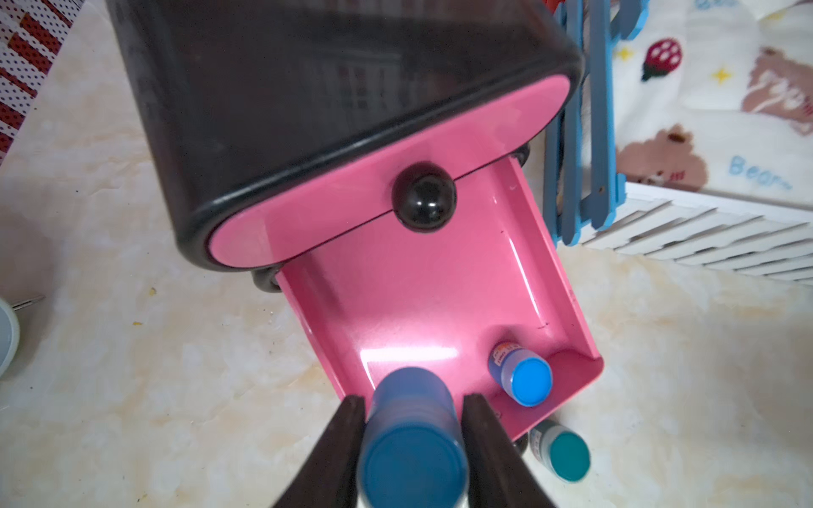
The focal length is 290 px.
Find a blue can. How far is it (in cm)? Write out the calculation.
Pixel: (413, 464)
Edges: (363, 437), (462, 437)
Span in pixels = 462 - 363 = 99 px
Actual span ~ 2.5 cm
Depth = focal length * actual span / span in pixels = 290 * 2.5 / 99 = 7.3 cm
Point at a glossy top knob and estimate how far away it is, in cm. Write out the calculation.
Pixel: (424, 191)
Edges: (392, 197), (456, 197)
Span in pixels = 456 - 392 = 64 px
Actual span ~ 2.8 cm
Depth = focal length * actual span / span in pixels = 290 * 2.8 / 64 = 12.7 cm
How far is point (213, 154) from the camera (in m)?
0.10
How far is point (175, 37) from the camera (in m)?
0.11
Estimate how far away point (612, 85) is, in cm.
22.3
